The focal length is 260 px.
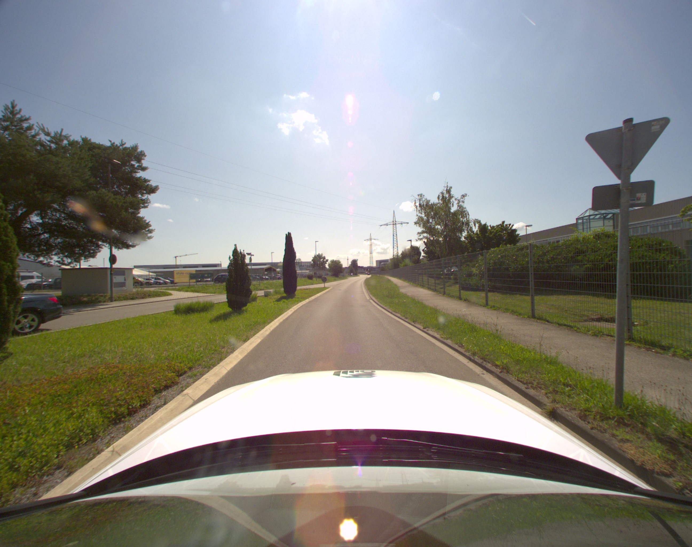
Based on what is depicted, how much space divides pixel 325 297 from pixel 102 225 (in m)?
12.8

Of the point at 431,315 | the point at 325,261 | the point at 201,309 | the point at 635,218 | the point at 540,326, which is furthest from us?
the point at 325,261

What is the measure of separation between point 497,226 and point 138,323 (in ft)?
142

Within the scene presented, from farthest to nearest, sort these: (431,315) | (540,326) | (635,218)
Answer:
(635,218), (431,315), (540,326)

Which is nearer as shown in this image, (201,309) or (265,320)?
(265,320)

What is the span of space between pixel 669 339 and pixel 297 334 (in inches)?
287

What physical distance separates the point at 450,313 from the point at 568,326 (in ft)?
9.38

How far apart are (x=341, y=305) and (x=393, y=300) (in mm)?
2611

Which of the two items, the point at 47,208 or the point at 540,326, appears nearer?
the point at 540,326

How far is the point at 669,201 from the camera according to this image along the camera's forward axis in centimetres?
3622

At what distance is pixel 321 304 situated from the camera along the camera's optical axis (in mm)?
13224

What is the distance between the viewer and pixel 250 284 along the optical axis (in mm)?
10645

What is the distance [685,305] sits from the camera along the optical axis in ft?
23.2

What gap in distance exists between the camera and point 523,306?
887 centimetres

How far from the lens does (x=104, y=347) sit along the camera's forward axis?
17.5ft

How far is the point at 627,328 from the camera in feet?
18.6

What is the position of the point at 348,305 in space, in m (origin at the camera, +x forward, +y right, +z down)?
(12.93, -0.14, 1.64)

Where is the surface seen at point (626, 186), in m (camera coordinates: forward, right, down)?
(2.43, 2.58, -0.80)

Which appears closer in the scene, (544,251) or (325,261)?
(544,251)

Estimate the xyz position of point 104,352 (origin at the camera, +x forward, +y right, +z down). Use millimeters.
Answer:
(4927, -4688, 1513)

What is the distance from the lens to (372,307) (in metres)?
11.6

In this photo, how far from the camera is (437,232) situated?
25.9 metres

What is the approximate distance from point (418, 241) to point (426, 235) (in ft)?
3.60
